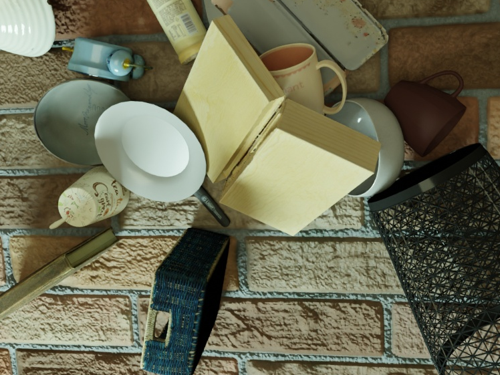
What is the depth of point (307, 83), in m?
0.760
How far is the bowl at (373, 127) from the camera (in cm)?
82.5
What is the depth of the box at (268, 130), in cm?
79.5
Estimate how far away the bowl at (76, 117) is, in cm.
90.6
